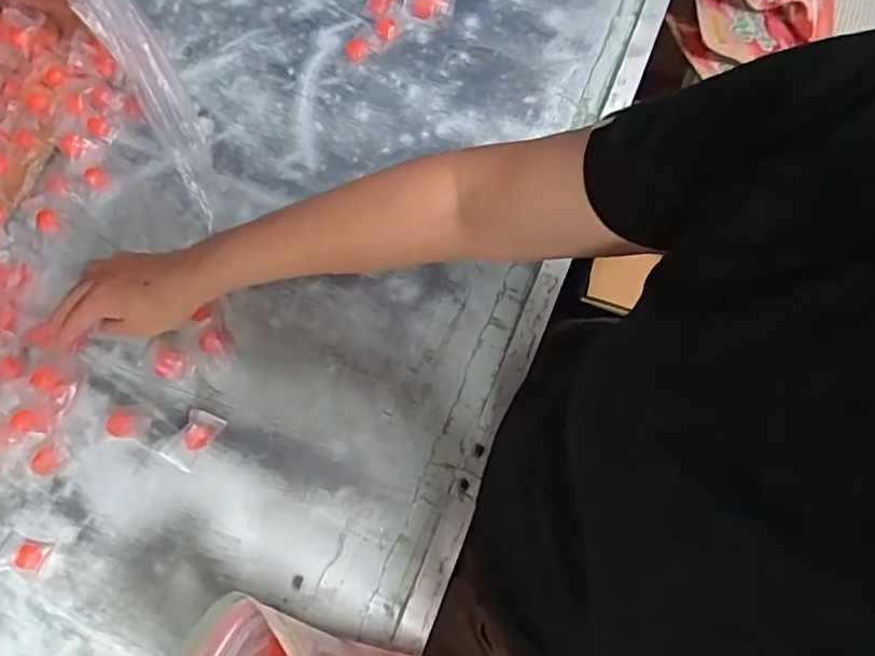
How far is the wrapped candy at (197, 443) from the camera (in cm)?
52.5
